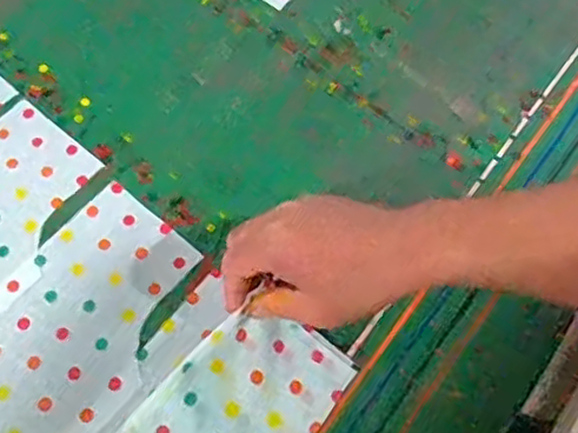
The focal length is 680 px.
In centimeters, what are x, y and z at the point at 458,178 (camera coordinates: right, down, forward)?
(15.2, -3.7, 62.3)

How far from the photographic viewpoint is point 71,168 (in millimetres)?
580

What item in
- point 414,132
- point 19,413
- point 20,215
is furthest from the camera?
point 414,132

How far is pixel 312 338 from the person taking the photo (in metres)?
0.53

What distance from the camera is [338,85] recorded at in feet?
2.10

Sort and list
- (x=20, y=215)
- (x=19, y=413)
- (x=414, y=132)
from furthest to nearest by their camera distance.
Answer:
(x=414, y=132), (x=20, y=215), (x=19, y=413)

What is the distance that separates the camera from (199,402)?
491 millimetres

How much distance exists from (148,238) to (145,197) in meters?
0.04

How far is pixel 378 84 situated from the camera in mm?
642

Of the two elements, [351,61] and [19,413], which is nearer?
[19,413]

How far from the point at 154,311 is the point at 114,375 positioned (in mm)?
55

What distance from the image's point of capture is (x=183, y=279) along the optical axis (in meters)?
0.55

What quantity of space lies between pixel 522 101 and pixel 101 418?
460 mm

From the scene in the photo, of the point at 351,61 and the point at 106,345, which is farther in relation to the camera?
the point at 351,61

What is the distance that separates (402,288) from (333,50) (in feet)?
0.95

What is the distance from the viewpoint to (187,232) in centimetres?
56.6

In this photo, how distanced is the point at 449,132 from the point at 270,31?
7.79 inches

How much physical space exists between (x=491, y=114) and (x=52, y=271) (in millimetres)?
416

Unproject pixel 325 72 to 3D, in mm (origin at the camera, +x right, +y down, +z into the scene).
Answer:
(34, -140, 643)

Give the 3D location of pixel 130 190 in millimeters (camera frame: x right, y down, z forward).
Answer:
(-138, -24, 579)

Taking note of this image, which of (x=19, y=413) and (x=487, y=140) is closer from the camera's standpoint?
(x=19, y=413)

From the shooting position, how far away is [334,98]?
2.091ft

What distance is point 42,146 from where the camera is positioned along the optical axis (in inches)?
23.14
